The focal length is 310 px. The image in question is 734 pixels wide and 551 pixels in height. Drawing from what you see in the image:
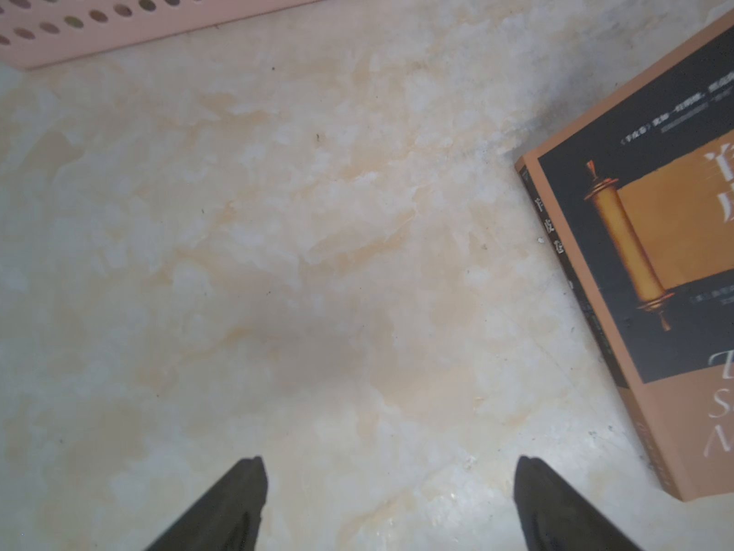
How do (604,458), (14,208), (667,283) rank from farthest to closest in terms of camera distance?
(14,208), (604,458), (667,283)

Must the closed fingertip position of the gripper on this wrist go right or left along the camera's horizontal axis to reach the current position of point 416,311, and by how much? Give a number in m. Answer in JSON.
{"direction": "right", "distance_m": 0.028}

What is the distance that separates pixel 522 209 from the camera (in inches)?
7.53

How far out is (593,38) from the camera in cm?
20.5

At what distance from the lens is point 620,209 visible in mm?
156

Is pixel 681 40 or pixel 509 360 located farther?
pixel 681 40

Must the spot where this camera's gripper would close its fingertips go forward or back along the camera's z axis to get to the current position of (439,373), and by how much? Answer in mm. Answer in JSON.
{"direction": "forward", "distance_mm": 86}

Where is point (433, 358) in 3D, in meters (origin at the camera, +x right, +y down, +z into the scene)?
(0.040, 0.046, 0.181)

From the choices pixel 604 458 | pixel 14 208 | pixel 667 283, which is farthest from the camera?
pixel 14 208

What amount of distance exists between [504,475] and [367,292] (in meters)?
0.126

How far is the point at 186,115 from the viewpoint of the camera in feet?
0.658

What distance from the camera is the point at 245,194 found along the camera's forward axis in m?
0.195

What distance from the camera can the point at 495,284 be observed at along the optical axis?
186 mm

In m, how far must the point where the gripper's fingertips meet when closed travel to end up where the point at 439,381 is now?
0.095

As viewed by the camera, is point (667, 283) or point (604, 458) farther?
point (604, 458)

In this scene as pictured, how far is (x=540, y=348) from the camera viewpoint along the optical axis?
0.181 metres

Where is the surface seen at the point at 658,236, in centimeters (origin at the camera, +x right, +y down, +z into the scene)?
(14.3, -1.8, 14.8)

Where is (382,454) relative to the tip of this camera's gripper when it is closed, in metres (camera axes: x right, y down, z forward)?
(0.007, 0.044, 0.081)

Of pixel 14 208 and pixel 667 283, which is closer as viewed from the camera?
pixel 667 283

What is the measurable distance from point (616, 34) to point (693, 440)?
23.7cm

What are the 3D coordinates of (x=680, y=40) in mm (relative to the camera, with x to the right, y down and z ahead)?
(210, -147, 204)

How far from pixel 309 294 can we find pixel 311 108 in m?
0.113

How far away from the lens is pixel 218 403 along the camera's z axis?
0.590 feet

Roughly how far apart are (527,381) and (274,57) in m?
0.249

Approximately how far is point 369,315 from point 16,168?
236 mm

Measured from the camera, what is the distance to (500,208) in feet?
0.629

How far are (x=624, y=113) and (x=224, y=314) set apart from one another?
23.4 centimetres
